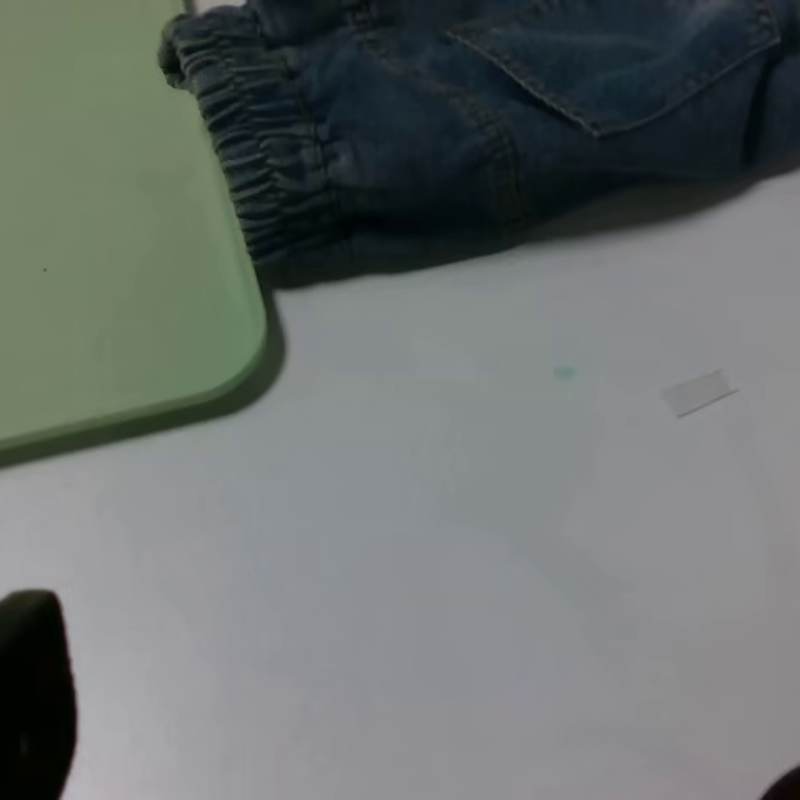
Relative to the jaws, the side-to-side position of the tray located at (x=27, y=252) is 0.14 metres left.
To grasp the shorts located at (x=527, y=115), the jaws have to slide right.
The remaining forward travel before the fingers are even with the shorts located at (x=527, y=115) is 0.27 metres.
For the arm to point straight at the shorts located at (x=527, y=115), its up/down shift in the gripper's own frame is 0.03 metres up.
For the fingertips to be even with the tray located at (x=27, y=252), the arm must advance 0.26 metres.
